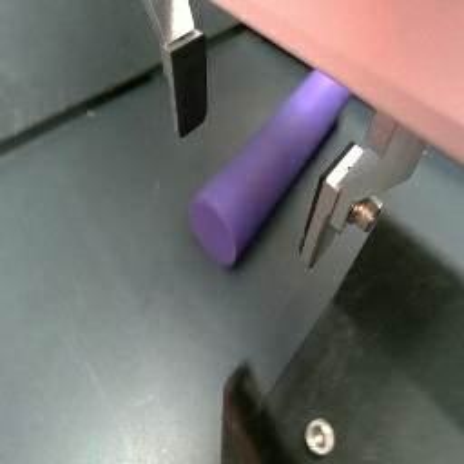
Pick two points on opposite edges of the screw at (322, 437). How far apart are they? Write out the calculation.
Real span ≈ 1.1 cm
Edges: (305, 437), (334, 437)
Apparent span = 334 - 305 = 29 px
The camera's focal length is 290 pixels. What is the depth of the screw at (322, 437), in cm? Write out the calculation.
Distance = focal length × real span / apparent span = 290 × 1.1 / 29 = 11.0 cm
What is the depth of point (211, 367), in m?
0.131
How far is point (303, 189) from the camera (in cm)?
19.0
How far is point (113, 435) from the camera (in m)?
0.116
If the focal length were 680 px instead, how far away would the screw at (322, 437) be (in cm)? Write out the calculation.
Distance = focal length × real span / apparent span = 680 × 1.1 / 29 = 25.8 cm
